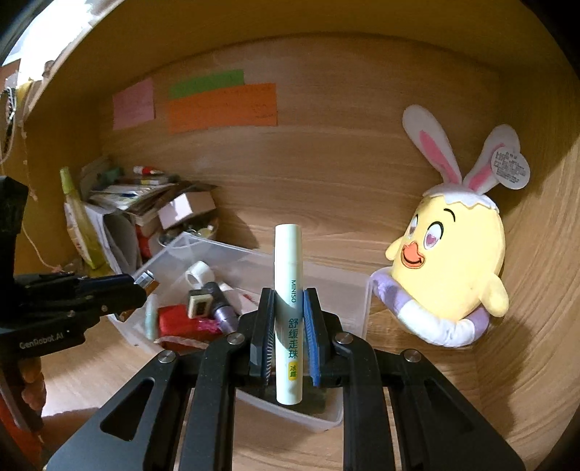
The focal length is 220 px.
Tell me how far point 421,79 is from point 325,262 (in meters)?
0.325

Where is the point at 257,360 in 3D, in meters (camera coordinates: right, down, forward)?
(-0.010, 0.042, 0.071)

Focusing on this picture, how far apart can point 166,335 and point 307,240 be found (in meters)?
0.257

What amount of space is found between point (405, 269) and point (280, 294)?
168 millimetres

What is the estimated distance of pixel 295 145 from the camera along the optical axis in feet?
0.964

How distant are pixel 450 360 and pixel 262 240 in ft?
1.152

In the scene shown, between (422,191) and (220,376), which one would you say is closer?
(220,376)

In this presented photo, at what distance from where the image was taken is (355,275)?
0.234 metres

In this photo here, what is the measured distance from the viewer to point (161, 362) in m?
0.062

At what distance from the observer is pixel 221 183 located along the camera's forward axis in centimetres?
35.9

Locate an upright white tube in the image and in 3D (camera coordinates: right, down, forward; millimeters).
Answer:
(288, 312), at (1, 37, 111)

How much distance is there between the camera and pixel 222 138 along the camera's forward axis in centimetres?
31.5

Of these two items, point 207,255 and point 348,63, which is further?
point 207,255

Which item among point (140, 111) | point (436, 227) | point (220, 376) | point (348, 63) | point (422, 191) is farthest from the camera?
point (140, 111)

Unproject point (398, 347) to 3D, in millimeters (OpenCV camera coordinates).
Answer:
(136, 130, 225)

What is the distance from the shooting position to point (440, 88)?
18.6cm

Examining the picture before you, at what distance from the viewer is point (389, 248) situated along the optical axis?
31.9cm

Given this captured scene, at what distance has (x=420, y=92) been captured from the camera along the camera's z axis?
0.658ft
